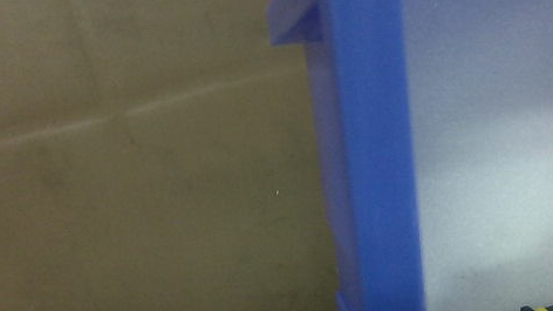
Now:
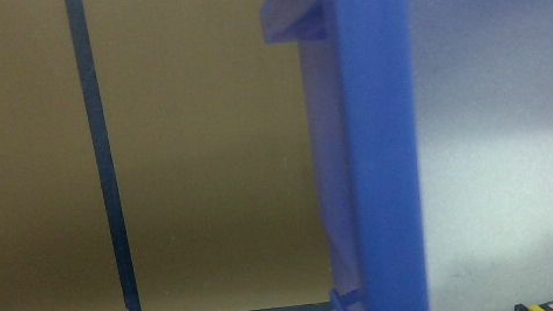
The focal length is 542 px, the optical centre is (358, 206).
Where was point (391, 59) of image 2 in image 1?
moved
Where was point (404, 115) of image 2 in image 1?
moved
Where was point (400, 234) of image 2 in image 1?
moved
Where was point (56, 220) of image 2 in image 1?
out of view
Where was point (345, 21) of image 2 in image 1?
moved
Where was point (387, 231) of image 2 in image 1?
moved
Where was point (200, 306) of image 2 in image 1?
out of view
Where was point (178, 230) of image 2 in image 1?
out of view
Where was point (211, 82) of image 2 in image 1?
out of view
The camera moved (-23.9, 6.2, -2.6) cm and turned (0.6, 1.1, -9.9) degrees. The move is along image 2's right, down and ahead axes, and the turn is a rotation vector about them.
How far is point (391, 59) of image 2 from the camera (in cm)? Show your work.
Match in image 1: it moved, so can't triangulate
Depth by eye ≈ 8.6 cm
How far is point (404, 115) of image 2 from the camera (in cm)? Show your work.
Match in image 1: it moved, so can't triangulate
Depth by eye ≈ 8.8 cm
